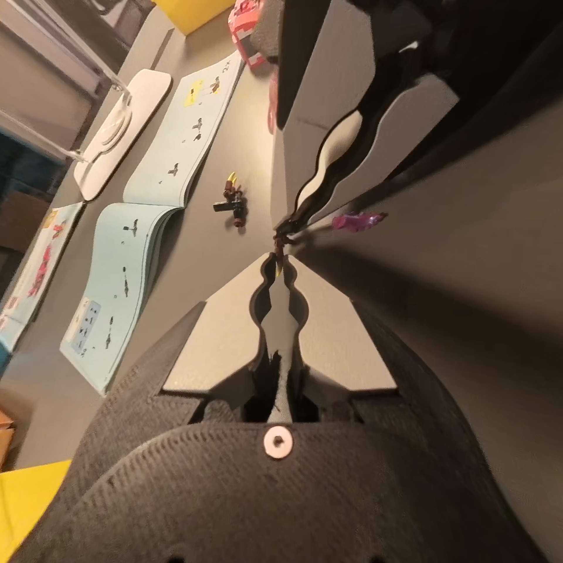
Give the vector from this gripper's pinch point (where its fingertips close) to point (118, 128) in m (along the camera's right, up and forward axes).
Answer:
(-0.253, 0.222, 0.214)

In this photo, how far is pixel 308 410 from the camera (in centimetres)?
12.8

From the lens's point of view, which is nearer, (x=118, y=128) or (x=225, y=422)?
(x=225, y=422)

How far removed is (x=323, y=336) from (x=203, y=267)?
14.7cm

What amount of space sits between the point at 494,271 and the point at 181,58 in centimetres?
47.9

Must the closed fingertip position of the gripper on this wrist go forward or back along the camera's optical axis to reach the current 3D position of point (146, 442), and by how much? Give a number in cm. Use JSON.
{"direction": "back", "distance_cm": 10.0}

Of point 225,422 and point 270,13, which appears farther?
point 270,13

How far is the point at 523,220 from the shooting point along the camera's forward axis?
0.108 m

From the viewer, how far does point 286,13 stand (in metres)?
0.073

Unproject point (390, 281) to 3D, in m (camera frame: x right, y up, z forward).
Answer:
(0.059, 0.000, 0.127)

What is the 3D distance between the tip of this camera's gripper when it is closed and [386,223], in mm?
65

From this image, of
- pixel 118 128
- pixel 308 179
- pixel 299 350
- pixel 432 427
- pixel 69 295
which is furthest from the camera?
pixel 118 128

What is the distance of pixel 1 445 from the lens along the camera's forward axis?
25.0 cm

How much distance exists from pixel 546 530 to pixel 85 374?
328 millimetres

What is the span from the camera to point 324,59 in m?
0.082

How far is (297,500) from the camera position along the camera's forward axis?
42 mm

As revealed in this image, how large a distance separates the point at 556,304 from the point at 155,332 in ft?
0.820

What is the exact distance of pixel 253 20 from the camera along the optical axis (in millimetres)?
214

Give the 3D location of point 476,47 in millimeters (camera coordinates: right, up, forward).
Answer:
(68, 82, 83)

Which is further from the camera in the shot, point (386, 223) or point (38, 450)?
point (38, 450)

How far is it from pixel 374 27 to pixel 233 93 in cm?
22.6

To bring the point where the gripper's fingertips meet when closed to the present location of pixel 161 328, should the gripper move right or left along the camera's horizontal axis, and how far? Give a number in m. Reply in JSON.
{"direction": "left", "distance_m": 0.104}

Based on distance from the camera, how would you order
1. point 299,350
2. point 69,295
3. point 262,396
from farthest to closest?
point 69,295 > point 262,396 > point 299,350

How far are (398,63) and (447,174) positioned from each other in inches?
2.41

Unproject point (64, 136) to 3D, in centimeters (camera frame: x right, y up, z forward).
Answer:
(-268.1, 178.8, 291.3)

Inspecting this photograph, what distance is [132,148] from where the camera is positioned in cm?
34.4

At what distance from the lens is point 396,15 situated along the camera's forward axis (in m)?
0.080
